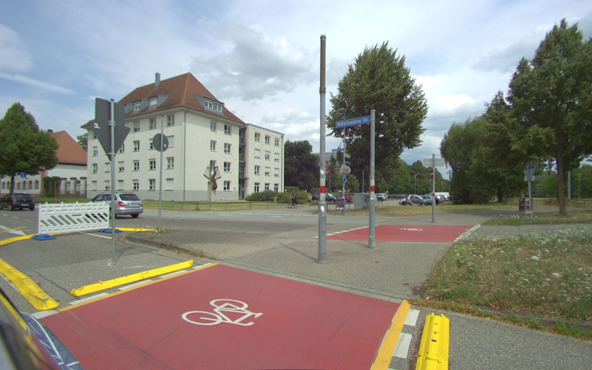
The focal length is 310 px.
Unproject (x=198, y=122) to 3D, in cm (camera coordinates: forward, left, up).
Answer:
(4090, 1233, 789)

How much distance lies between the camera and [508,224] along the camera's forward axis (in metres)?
15.1

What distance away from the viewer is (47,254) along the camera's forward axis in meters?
7.09

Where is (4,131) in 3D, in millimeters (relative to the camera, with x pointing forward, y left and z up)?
(32950, 30728, 5457)

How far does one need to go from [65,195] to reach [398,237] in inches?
2428

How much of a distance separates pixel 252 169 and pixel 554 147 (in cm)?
3861

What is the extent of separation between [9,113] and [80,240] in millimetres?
37303

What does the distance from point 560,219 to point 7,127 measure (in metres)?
49.9

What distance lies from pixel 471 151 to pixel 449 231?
28177 millimetres

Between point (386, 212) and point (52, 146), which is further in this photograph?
point (52, 146)

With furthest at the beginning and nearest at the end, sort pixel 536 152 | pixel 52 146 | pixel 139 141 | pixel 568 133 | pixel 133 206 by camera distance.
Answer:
pixel 139 141, pixel 52 146, pixel 536 152, pixel 568 133, pixel 133 206

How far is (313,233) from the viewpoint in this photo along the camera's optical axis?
11.2 meters

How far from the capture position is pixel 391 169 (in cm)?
2140

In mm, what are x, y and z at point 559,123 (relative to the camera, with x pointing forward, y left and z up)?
(18197, -15875, 3456)

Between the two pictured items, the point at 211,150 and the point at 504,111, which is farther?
the point at 211,150

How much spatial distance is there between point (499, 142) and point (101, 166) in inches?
2033

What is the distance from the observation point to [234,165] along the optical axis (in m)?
46.8

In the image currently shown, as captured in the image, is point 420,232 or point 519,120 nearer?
point 420,232

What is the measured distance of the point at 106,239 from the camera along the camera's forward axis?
9.35m

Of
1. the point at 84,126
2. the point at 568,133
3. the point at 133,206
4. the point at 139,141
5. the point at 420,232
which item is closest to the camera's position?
the point at 420,232

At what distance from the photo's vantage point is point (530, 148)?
59.4ft

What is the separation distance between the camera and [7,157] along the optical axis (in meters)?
33.0

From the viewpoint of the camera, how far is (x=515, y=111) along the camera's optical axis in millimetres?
18920
